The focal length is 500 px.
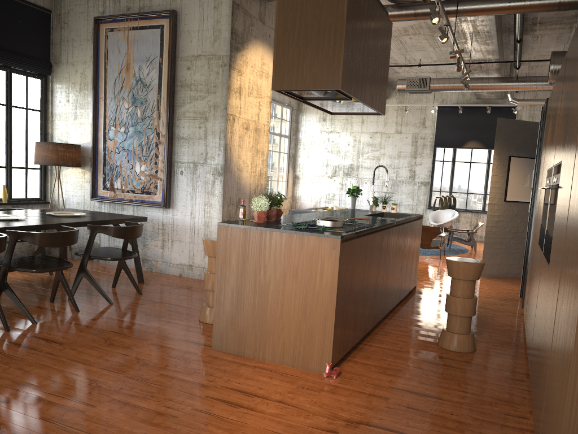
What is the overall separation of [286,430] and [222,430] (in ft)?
1.45

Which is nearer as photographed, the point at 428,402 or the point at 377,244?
the point at 428,402

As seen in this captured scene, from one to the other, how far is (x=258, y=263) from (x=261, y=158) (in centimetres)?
449

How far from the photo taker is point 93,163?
870 cm

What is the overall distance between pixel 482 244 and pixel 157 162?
11.4 meters

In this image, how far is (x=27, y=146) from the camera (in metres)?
8.89

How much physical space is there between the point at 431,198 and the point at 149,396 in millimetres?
15097

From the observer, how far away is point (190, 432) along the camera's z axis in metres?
3.35

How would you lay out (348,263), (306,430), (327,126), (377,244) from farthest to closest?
1. (327,126)
2. (377,244)
3. (348,263)
4. (306,430)

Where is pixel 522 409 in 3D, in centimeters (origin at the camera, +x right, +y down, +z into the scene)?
(189, 142, 403)

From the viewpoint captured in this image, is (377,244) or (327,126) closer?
(377,244)

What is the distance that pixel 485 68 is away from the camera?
40.1ft

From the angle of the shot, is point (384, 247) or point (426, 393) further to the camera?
point (384, 247)

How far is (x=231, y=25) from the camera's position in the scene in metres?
7.54

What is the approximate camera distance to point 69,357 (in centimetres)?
450

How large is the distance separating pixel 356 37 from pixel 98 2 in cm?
597

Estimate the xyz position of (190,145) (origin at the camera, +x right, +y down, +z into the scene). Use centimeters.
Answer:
(-157, -140, 799)

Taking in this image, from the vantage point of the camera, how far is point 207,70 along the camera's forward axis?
7.76 metres

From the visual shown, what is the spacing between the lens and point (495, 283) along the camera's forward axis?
9.40 m

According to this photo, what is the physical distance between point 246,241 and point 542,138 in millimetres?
4661

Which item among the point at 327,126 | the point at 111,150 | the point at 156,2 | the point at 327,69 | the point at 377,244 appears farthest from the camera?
the point at 327,126

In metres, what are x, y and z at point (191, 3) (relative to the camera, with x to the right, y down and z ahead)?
(-1.52, -3.58, 7.79)

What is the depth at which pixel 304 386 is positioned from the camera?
13.8 ft
